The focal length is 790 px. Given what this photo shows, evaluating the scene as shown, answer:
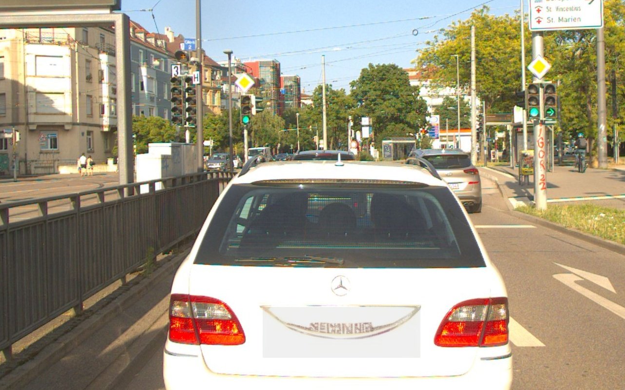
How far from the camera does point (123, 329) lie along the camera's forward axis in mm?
6438

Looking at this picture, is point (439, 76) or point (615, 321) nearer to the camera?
point (615, 321)

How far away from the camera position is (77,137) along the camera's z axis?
251 feet

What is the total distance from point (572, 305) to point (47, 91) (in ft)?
237

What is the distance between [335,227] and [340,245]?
17 centimetres

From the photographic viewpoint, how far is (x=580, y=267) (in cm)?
1079

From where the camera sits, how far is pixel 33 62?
73.5 meters

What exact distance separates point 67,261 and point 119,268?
161 centimetres

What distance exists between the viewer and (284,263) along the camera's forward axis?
354cm

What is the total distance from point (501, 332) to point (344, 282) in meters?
0.73

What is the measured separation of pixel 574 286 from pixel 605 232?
505 cm

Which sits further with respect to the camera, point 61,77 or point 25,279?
point 61,77

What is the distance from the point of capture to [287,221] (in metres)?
3.66

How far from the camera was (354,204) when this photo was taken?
146 inches

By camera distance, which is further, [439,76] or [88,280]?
[439,76]

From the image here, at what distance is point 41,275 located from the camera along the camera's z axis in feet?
18.3

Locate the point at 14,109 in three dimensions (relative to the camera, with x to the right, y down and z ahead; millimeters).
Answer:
(-27648, -7601, 74143)

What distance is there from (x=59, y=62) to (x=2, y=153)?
9.75m

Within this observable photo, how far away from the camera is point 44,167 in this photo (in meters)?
72.7

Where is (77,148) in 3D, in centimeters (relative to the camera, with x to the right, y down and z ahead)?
(-2248, -429, 7650)

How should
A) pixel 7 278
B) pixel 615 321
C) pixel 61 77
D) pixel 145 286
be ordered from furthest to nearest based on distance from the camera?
pixel 61 77
pixel 145 286
pixel 615 321
pixel 7 278

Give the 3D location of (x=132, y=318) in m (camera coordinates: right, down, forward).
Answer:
(-1.54, 1.01, 6.90)

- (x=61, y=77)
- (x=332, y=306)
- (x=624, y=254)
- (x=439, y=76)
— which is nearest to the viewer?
(x=332, y=306)
